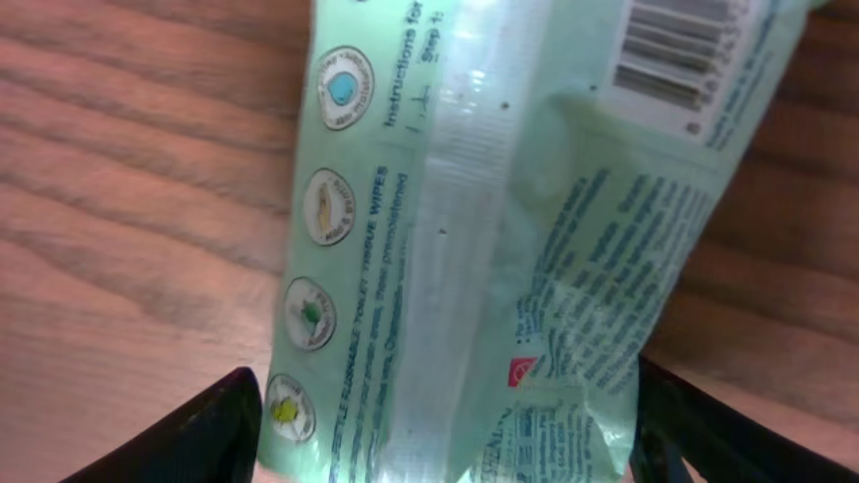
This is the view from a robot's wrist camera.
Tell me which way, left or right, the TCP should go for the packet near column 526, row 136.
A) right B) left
A
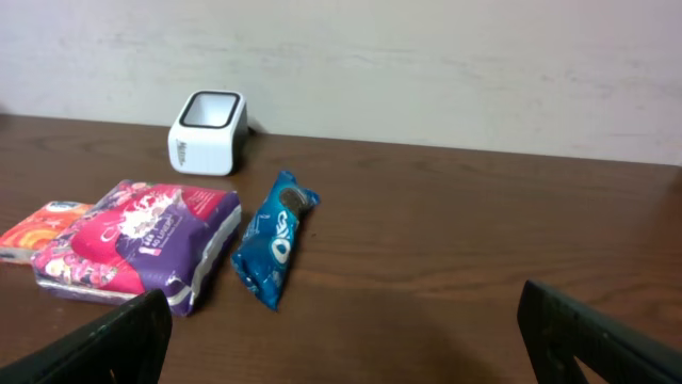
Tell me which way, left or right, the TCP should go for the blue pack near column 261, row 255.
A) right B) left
B
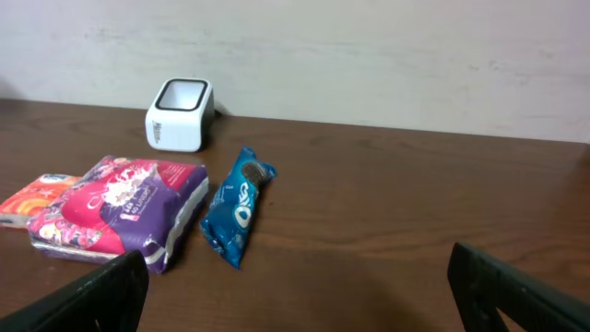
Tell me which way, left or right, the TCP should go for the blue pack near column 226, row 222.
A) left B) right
A
